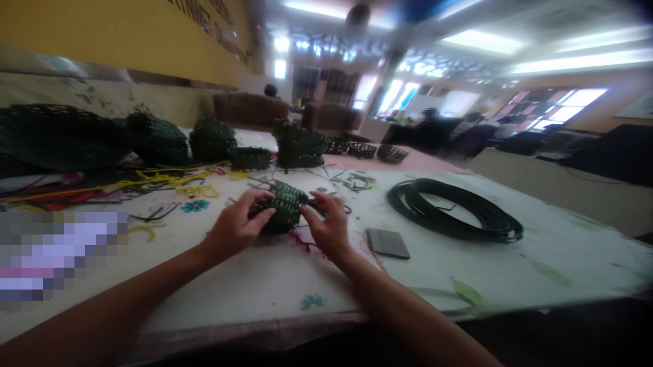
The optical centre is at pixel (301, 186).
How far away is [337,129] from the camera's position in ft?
5.766

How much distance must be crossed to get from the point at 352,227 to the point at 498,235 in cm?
40.8

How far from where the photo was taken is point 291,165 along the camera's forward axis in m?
0.657

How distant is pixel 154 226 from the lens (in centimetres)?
33.9

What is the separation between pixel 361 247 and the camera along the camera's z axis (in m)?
0.342

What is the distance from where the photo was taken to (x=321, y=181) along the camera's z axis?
1.977 feet

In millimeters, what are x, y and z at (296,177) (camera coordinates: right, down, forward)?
(-20, -48, 607)

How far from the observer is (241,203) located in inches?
8.62

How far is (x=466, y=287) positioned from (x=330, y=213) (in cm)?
31.6

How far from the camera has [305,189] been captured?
54.5cm

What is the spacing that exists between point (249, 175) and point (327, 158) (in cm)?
44.4

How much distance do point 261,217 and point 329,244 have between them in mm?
118

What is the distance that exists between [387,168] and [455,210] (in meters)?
0.373

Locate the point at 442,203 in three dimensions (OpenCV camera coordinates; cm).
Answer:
(49.4, 7.9, 55.6)

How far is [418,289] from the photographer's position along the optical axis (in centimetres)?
27.5

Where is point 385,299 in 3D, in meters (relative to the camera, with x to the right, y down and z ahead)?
(0.121, 0.215, 0.228)

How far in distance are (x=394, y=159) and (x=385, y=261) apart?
764 millimetres

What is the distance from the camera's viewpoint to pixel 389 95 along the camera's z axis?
5.040 m
